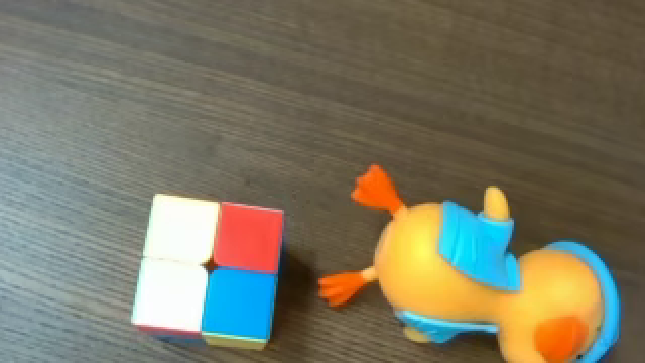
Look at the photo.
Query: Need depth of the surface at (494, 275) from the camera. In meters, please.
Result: around 0.252 meters
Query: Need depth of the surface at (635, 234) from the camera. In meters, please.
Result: around 0.318 meters
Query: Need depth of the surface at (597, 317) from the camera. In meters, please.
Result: around 0.253 meters
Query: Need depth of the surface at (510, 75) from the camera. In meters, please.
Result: around 0.338 meters
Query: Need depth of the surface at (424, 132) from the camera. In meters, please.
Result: around 0.322 meters
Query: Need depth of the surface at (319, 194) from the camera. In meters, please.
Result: around 0.304 meters
